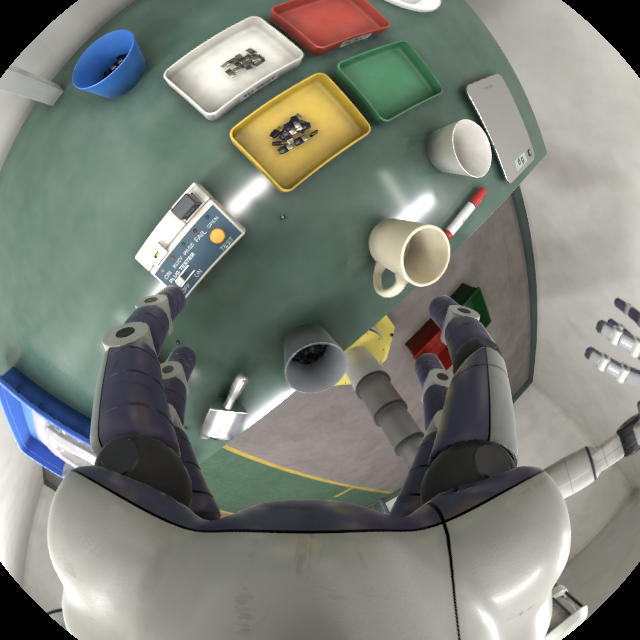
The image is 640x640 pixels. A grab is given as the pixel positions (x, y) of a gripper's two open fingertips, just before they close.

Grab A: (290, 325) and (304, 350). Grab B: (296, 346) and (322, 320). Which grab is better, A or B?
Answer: A

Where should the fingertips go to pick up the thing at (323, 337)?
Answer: [[276, 348], [333, 327]]

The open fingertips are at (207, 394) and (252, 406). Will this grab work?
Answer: Yes

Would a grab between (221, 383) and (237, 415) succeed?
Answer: No

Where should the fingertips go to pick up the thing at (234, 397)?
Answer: [[204, 404], [248, 415]]

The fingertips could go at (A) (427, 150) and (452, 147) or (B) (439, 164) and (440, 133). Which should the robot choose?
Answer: A

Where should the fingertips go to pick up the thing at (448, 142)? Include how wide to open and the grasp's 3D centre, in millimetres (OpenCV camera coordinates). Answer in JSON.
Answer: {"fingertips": [[436, 123], [451, 179]], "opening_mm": 90, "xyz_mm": [183, -247, 260]}

